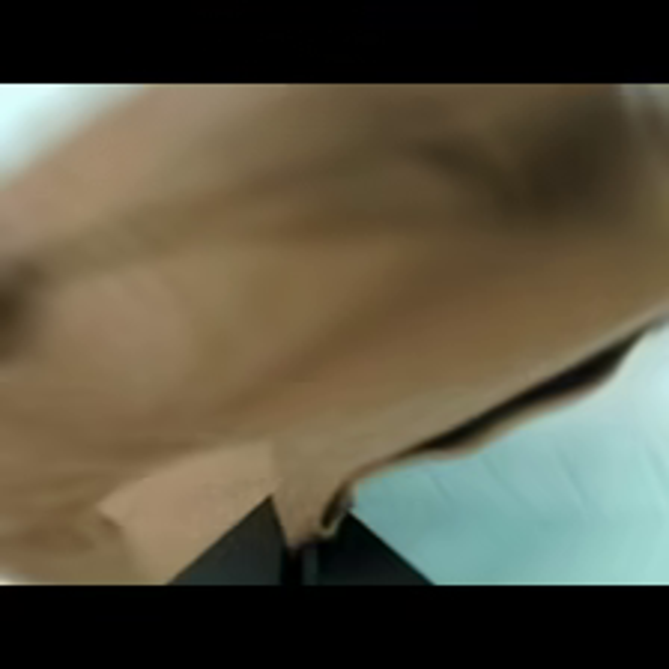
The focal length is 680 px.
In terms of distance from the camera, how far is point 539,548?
1.073 feet

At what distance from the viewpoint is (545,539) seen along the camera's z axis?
0.325 m

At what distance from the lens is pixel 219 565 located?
14.0 centimetres

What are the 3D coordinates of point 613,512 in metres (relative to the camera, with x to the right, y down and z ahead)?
(0.143, 0.062, 0.303)

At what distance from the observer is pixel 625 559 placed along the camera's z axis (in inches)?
11.91

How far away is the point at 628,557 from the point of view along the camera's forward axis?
301mm

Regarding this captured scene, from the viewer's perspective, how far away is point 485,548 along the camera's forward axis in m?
0.344

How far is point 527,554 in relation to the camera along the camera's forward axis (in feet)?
1.087

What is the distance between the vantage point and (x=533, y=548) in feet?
1.080

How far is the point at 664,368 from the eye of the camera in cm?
28.2

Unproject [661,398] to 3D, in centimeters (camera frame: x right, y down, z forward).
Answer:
(15.4, 1.1, 28.5)
